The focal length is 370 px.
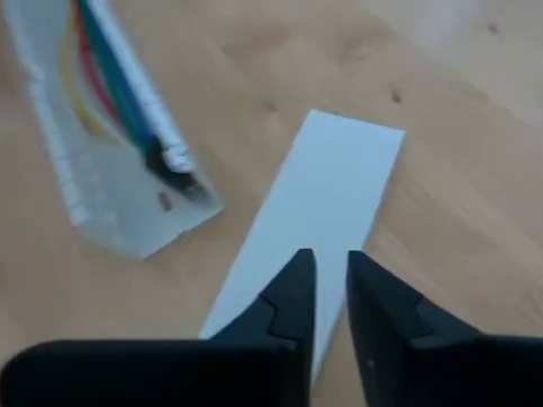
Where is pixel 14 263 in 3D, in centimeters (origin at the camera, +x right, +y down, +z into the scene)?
(-14.5, 3.4, 21.4)

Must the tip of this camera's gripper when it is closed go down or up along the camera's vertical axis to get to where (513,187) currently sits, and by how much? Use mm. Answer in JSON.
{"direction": "up", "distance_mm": 27}

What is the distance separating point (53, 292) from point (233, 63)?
0.171 meters

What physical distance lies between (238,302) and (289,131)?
0.098m

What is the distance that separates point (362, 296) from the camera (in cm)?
7.9

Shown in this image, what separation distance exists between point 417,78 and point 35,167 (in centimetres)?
24.3

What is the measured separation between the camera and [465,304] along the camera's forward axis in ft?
0.492

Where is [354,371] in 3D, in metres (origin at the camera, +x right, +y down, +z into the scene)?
(0.035, 0.070, 0.150)

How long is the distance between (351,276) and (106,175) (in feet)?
0.605

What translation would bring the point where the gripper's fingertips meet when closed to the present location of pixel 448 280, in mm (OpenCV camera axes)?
(60, 15, 47)

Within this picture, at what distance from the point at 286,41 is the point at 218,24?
0.057 meters

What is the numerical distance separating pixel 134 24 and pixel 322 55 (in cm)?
15.9

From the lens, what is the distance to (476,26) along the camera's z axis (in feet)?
0.693

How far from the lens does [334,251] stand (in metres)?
0.171

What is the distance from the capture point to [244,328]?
6.3cm

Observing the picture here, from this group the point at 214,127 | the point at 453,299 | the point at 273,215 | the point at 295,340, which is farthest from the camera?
the point at 214,127

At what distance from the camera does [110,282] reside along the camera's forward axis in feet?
0.639

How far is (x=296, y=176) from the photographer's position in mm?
193

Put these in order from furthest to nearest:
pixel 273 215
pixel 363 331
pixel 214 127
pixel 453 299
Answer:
pixel 214 127 → pixel 273 215 → pixel 453 299 → pixel 363 331

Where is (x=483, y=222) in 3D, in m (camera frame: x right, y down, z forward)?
(0.097, 0.009, 0.162)

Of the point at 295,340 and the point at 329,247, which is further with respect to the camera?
the point at 329,247

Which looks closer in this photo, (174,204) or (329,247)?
(329,247)

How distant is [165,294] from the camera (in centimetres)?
18.4

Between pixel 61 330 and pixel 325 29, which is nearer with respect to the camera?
pixel 61 330

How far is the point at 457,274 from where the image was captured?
0.156m

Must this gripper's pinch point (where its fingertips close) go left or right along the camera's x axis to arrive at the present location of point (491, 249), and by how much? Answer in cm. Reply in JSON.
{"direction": "right", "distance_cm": 8.0}

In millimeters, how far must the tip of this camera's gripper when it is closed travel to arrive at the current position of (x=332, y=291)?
60
